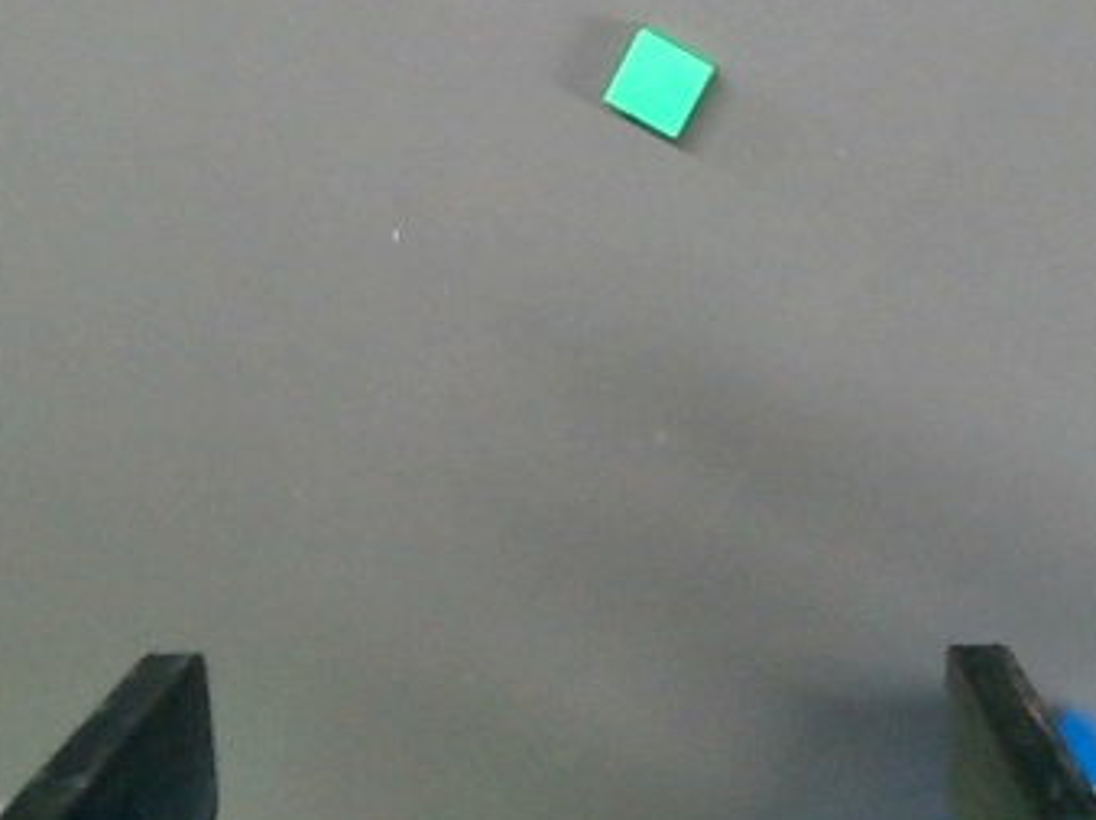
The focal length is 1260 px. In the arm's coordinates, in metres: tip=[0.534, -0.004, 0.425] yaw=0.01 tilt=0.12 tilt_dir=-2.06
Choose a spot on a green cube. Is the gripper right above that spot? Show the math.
Green cube: pixel (659, 85)
Where the gripper would land: (693, 212)
Error right in the picture ≈ -0.012 m
Error up in the picture ≈ 0.061 m
Picture right, in the arm's axes = (cos(yaw), sin(yaw)) = (cos(0.01), sin(0.01)) = (1.000, 0.010)
Picture up, in the arm's axes = (-sin(yaw), cos(yaw)) = (-0.010, 1.000)
Move = error right · picture right + error up · picture up = -0.012 · (1.000, 0.010) + 0.061 · (-0.010, 1.000) = (-0.013, 0.061) m
New position = tip + move = (0.534, -0.004) + (-0.013, 0.061) = (0.521, 0.057) m
Distance to move = √((-0.013)² + 0.061²) = 0.062 m
Lined up (within 0.02 m)? 0.062 ≥ 0.02, so no
